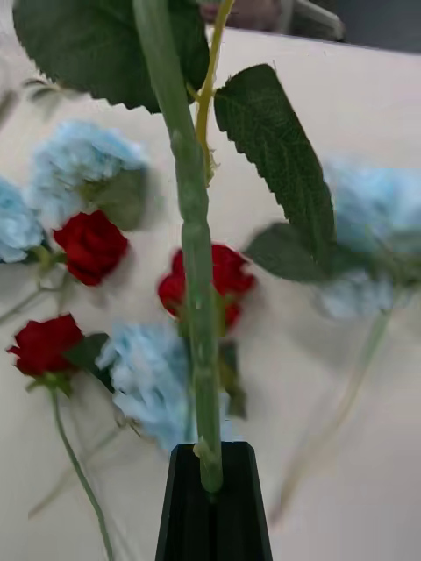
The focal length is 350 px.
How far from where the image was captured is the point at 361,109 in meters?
0.361

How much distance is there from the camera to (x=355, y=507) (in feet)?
0.875

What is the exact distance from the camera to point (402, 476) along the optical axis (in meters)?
0.261

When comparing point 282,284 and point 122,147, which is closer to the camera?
point 282,284

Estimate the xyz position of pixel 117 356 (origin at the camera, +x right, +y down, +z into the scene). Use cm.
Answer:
(-8.2, 6.8, 31.6)

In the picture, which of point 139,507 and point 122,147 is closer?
point 139,507

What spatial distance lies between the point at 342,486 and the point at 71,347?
286 millimetres

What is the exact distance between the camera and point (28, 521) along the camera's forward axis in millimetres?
386

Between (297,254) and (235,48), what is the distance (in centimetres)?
36.9

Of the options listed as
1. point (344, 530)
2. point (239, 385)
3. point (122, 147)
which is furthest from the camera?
point (122, 147)

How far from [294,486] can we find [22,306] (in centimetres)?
41.6

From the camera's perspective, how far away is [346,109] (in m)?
0.368

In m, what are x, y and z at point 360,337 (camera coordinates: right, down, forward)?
(0.135, 0.048, 0.300)

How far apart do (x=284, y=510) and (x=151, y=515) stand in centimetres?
13.2

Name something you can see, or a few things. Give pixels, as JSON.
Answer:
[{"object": "rose stem", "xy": [194, 263]}]

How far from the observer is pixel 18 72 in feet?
2.292

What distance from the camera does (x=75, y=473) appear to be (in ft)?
1.240

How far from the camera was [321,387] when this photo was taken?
301 mm
